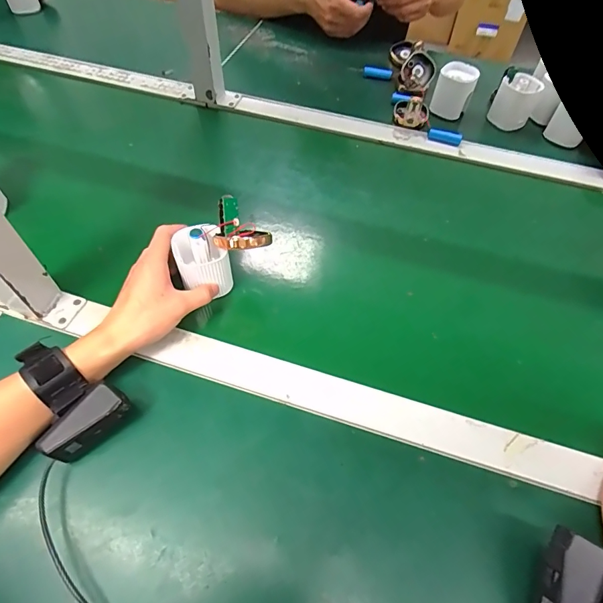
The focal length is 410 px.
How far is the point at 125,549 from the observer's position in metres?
0.317

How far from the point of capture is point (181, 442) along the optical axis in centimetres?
36.0

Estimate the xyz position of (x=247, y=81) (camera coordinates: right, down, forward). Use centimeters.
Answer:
(-9.9, -40.6, 75.0)

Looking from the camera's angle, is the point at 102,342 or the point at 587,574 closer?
the point at 587,574

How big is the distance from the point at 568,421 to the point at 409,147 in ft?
1.452

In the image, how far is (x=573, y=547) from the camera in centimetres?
28.3

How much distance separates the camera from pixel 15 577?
31.3 centimetres

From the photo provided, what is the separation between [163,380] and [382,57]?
2.458 feet

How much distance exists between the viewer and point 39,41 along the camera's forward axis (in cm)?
93.1

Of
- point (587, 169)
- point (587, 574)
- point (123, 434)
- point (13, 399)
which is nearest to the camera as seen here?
point (587, 574)

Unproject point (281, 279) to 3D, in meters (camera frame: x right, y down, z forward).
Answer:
(-0.024, -0.027, 0.487)

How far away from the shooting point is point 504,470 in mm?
359

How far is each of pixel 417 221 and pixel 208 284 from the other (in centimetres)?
28.6

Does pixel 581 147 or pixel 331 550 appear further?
pixel 581 147

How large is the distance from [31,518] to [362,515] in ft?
0.884

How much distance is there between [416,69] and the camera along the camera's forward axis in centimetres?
70.7

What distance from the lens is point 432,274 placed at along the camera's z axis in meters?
0.489

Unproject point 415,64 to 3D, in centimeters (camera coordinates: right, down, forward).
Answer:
(19.8, -41.1, 70.5)

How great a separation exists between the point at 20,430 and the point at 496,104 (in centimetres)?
75.7

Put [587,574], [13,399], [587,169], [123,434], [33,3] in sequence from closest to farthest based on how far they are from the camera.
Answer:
[587,574] → [13,399] → [123,434] → [587,169] → [33,3]

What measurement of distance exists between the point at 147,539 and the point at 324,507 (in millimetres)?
143

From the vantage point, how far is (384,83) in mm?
747

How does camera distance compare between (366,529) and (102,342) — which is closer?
(366,529)
